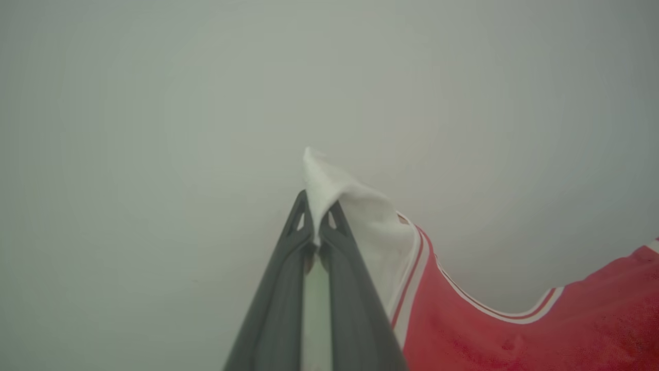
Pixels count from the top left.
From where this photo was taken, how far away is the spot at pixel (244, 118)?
Around 29 cm
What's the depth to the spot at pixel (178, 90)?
Around 27 cm
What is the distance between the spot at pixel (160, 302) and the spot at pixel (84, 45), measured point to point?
Around 32 cm
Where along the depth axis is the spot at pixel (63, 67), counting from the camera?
Around 24 cm
